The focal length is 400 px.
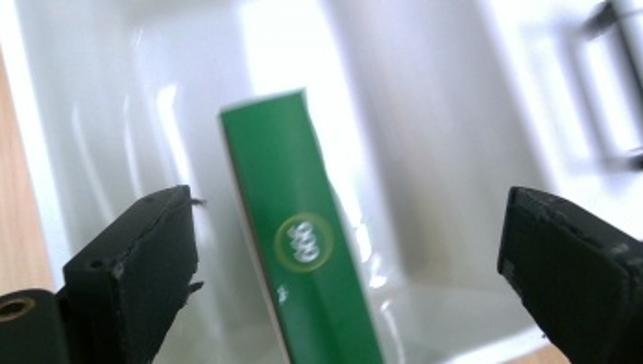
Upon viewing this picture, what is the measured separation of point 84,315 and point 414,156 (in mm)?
225

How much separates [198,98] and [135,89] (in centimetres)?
3.9

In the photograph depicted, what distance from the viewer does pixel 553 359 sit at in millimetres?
264

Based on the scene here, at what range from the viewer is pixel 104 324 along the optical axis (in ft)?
0.208

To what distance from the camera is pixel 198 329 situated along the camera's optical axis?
0.245 metres

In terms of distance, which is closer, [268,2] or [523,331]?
[523,331]

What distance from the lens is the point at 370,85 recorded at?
269mm

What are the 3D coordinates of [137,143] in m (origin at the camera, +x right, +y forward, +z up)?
(-0.116, 0.250, 0.024)

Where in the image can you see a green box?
(307, 254)

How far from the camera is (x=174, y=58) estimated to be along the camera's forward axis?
26.1 cm

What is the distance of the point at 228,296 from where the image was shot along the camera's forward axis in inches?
9.82

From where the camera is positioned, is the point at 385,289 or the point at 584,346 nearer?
the point at 584,346

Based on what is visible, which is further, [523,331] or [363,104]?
[363,104]

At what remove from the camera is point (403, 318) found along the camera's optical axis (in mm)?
251

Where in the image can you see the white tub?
(72,76)

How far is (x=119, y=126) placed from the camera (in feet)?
0.773

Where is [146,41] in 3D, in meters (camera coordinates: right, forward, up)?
(-0.114, 0.259, 0.091)

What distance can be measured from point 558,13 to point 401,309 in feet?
0.704

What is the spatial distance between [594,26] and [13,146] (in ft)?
1.238

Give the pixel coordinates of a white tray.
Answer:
(414, 124)
